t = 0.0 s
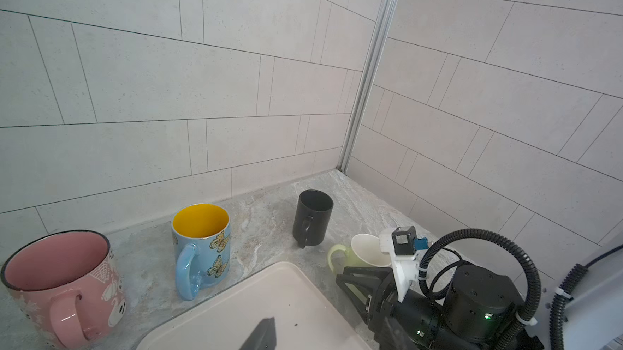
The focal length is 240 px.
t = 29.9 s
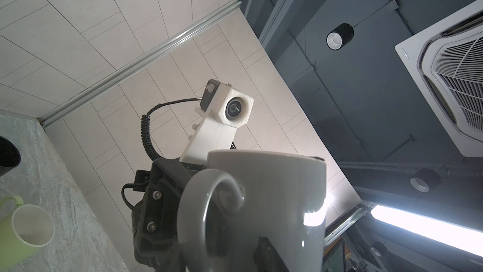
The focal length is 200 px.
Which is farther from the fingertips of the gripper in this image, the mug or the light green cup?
The light green cup
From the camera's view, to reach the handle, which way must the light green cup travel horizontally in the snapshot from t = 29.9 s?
Right
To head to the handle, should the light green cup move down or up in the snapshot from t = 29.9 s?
Up
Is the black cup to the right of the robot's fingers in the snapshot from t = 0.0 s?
No
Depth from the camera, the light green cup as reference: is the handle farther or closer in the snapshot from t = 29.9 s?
Closer
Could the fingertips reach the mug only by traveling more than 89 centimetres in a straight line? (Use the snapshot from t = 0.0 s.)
No
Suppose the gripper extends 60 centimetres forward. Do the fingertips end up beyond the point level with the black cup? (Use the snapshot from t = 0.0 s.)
Yes
